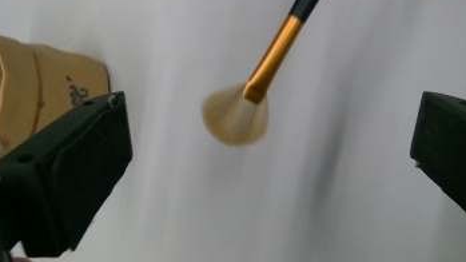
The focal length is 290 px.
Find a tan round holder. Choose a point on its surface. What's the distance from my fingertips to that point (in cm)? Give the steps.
Where the fingertips would meet: pixel (276, 106), depth: about 11.2 cm
Tan round holder: pixel (51, 78), depth: about 17.4 cm
Ahead = object depth - fingertip depth = 17.4 - 11.2 = 6.2 cm
Right of the fingertips: about -13.0 cm
Down from the fingertips: about -1.6 cm
Distance = sqrt(ahead^2 + right^2 + down^2) = sqrt(6.2^2 + (-13.0)^2 + (-1.6)^2) = 14.5 cm
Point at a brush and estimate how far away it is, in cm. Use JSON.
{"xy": [235, 106], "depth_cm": 11.3}
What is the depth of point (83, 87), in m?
0.194
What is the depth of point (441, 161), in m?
0.078
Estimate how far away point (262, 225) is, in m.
0.186
